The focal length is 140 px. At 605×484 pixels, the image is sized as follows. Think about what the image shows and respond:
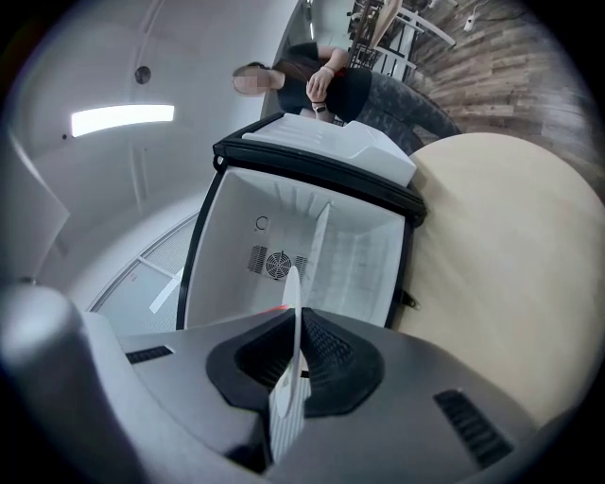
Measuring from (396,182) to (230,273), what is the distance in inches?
19.70

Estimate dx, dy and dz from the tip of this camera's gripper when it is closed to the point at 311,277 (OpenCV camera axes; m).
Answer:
(0.026, 0.029, 0.200)

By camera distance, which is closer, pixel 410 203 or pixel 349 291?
pixel 410 203

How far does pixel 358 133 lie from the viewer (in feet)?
1.31

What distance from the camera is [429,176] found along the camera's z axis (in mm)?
277

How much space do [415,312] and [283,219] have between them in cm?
45.2

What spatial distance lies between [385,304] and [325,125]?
0.59 meters

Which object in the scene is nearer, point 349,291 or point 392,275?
point 392,275

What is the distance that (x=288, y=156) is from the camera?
0.24 meters

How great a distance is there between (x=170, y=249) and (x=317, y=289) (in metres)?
1.49

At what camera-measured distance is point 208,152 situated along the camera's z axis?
218.1cm

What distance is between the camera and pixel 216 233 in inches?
11.57

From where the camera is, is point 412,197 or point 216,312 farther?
point 216,312

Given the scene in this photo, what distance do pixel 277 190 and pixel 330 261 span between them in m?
0.29

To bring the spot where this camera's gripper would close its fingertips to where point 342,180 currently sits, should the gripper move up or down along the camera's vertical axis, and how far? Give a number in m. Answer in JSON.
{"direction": "up", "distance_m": 0.170}

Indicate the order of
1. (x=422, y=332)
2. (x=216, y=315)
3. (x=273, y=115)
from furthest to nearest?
(x=273, y=115)
(x=216, y=315)
(x=422, y=332)

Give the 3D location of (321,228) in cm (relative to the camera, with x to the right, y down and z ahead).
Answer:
(4.6, -2.9, 34.2)

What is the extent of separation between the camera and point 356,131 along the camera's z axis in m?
0.41

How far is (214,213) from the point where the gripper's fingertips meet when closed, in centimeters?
26.8

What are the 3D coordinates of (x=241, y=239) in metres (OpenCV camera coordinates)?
(-0.200, -0.002, 0.443)

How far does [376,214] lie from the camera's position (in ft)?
1.01

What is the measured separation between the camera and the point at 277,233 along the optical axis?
47.7 cm

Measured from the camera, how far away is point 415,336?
21.6 centimetres

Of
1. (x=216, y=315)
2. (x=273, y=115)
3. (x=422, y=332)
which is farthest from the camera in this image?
(x=273, y=115)

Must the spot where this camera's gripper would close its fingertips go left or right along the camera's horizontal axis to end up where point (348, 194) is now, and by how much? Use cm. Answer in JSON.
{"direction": "right", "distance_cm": 10.5}

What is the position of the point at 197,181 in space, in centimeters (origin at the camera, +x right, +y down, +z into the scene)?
(-215.0, -120.8, 238.8)

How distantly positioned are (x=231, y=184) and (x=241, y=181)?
26mm
